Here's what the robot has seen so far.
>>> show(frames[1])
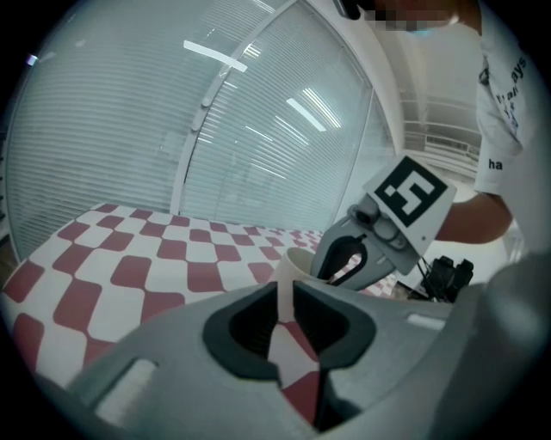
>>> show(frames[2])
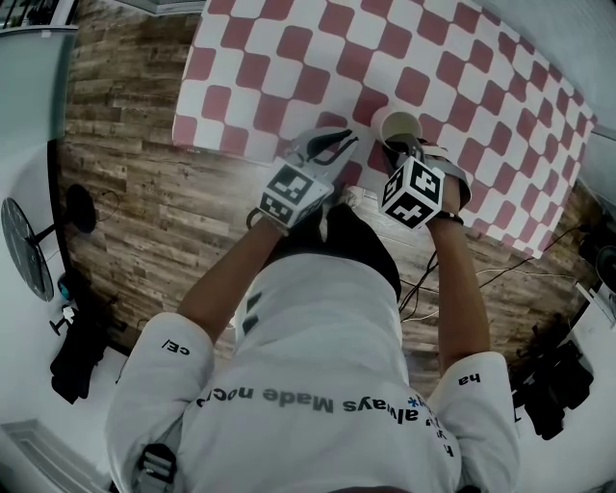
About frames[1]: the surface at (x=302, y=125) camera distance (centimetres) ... 60
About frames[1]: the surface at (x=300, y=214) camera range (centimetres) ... 81
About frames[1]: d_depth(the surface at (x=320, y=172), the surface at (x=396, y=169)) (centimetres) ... 70
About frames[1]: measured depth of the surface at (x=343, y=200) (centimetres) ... 108
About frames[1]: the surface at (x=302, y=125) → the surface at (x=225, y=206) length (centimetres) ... 58
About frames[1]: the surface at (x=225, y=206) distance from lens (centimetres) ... 53
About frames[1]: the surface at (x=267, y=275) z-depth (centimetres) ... 30
